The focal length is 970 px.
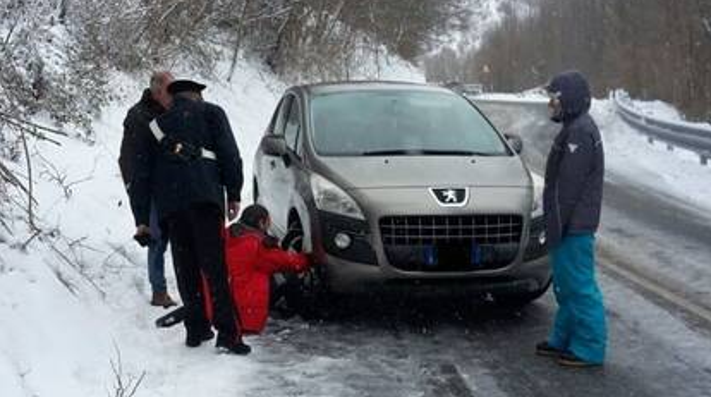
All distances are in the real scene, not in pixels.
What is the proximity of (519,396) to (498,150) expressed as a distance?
2924 mm

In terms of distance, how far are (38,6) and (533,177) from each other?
7673mm

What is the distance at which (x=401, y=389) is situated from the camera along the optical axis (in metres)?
5.61

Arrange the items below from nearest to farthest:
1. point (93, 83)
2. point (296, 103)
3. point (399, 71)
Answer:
point (296, 103) → point (93, 83) → point (399, 71)

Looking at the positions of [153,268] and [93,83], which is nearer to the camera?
[153,268]

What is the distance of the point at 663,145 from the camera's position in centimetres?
2101

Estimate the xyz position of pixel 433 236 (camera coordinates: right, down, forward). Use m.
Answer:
(0.53, 0.26, 6.69)

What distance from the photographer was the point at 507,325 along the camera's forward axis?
7.03 metres

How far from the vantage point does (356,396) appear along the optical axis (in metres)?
5.48

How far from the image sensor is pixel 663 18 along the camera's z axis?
38882mm

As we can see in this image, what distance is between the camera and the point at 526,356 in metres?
6.28

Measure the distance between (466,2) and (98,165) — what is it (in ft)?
139

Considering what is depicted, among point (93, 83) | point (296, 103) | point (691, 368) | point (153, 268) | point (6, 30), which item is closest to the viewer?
point (691, 368)

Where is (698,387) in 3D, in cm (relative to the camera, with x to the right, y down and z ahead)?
(197, 109, 565)

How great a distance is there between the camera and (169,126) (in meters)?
6.12

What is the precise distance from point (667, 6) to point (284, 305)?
30425 millimetres

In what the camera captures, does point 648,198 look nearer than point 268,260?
No

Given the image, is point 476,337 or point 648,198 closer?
point 476,337

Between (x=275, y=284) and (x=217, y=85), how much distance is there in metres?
13.7

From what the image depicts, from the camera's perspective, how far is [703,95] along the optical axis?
28146 mm

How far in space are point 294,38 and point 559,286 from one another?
20.5 m

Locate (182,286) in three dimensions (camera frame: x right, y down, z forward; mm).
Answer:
(-1123, 570, 6280)

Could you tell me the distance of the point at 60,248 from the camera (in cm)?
749
